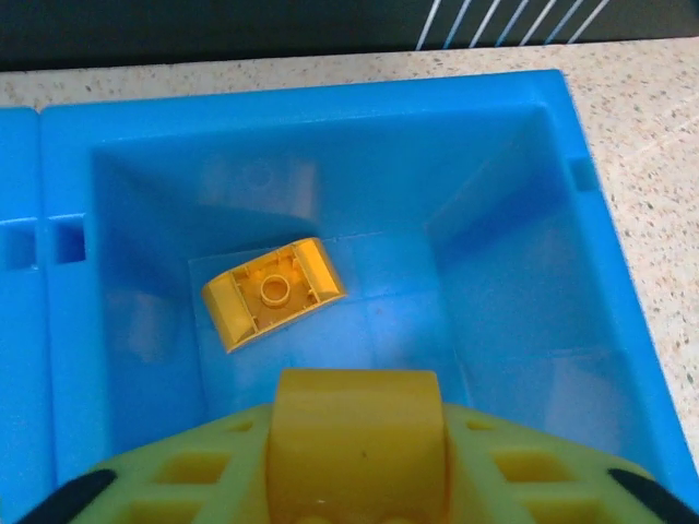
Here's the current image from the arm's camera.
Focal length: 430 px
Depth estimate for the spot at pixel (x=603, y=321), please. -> about 12.5 cm
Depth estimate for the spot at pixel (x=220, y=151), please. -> about 12.0 cm
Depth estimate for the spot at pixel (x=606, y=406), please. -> about 12.9 cm
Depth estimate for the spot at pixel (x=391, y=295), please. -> about 22.2 cm
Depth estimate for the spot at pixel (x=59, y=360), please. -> about 9.5 cm
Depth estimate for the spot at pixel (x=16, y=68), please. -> about 22.4 cm
